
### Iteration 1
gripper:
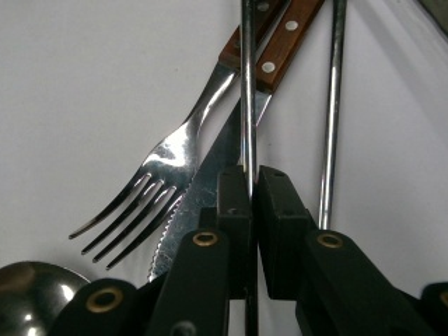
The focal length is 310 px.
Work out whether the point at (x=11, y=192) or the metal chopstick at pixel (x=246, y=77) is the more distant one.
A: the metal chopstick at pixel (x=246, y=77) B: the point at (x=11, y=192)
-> B

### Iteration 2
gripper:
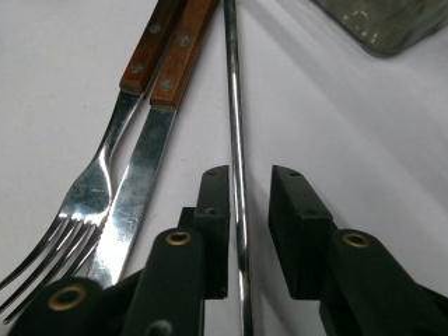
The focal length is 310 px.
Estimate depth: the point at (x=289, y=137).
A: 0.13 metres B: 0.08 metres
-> A
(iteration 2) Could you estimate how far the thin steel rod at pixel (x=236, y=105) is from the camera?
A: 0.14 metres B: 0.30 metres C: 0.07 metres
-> A
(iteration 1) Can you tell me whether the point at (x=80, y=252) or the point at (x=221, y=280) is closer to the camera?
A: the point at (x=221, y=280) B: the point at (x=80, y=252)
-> A
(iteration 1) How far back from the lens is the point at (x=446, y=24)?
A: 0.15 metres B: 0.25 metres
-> A
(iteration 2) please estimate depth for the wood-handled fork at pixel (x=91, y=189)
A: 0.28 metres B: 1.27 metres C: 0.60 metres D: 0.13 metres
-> D
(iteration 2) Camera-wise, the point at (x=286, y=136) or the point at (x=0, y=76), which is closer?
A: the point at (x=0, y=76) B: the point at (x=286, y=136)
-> B
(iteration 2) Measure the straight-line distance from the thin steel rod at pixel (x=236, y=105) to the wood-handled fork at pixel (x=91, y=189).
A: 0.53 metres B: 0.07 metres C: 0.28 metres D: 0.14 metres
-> B
